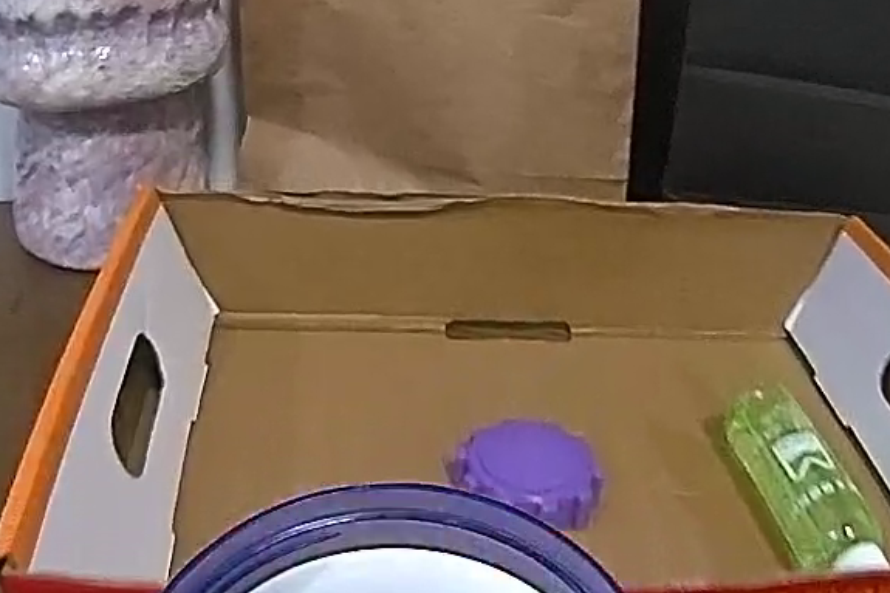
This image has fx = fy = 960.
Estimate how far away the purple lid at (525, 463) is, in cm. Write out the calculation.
Actual size ≈ 5.4 cm
Endpoints: (465, 437), (603, 496)
Size in the image = √((603 - 465)² + (496 - 437)²) = 150 px
Distance from the camera = focal length · actual size / size in the image = 960 · 5.4 / 150 = 34.6 cm
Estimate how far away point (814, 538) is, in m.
0.301
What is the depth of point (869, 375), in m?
0.377
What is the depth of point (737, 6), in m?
0.389
